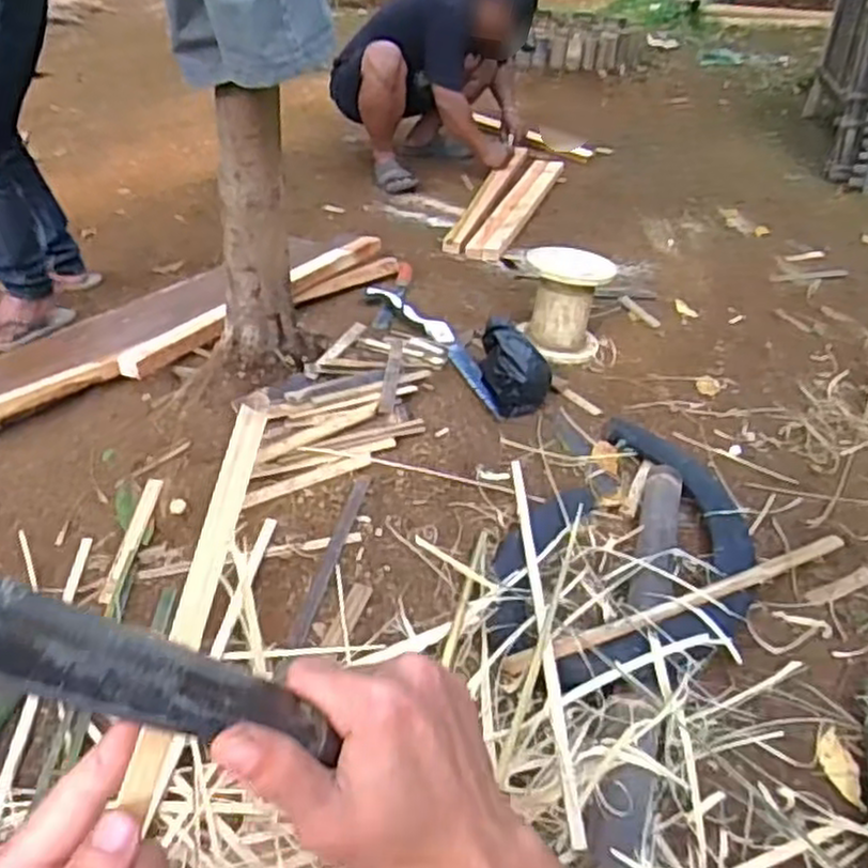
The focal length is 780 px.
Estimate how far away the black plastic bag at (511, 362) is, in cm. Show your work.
Edge pixels: (490, 319), (534, 412)
Actual span ~ 19.9 cm
Span in pixels = sqrt((534 - 490)**2 + (412 - 319)**2) = 103 px
Distance = focal length * actual span / span in pixels = 780 * 19.9 / 103 = 150.7 cm
